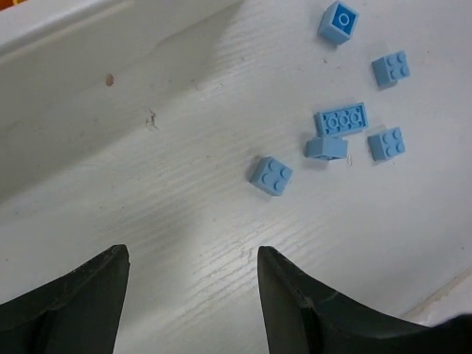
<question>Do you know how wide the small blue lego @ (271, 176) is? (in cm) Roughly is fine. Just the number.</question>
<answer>2</answer>
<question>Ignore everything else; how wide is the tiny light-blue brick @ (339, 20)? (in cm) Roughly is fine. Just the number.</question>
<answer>2</answer>
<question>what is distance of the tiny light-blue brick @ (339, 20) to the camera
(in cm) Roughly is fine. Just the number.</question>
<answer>20</answer>
